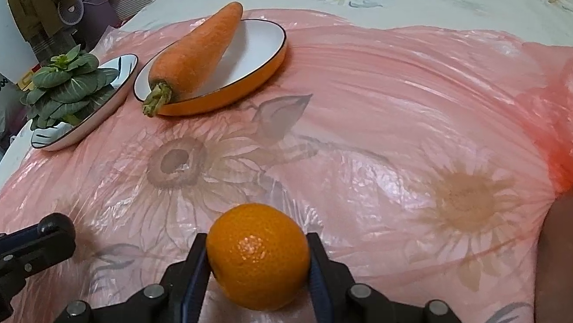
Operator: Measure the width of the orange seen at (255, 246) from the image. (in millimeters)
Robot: Close to 37 millimeters.
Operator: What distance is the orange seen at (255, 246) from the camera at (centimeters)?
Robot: The camera is 8.9 centimeters from the orange seen at (255, 246).
